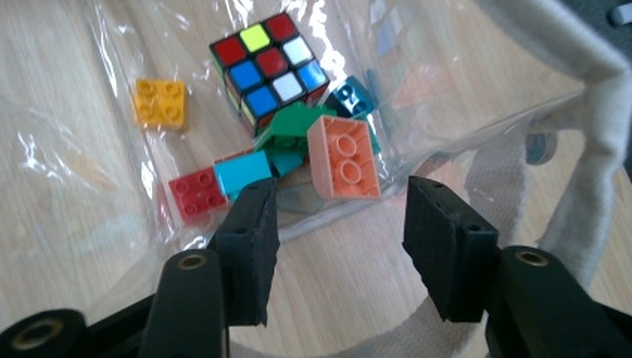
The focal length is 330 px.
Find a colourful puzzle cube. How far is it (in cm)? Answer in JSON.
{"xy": [267, 66], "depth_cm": 19.9}
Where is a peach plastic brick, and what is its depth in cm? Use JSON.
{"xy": [343, 157], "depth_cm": 18.0}
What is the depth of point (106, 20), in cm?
23.8
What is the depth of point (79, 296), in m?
0.215
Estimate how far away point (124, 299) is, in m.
0.221
